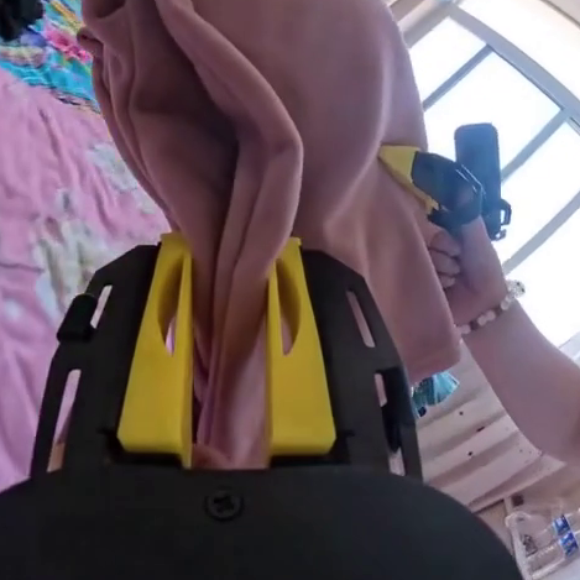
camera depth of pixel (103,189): 454 millimetres
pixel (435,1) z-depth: 1705 millimetres
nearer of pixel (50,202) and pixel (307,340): Pixel (307,340)
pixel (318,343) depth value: 85 millimetres
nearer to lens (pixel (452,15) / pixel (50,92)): Pixel (50,92)
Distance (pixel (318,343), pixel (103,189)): 491 millimetres
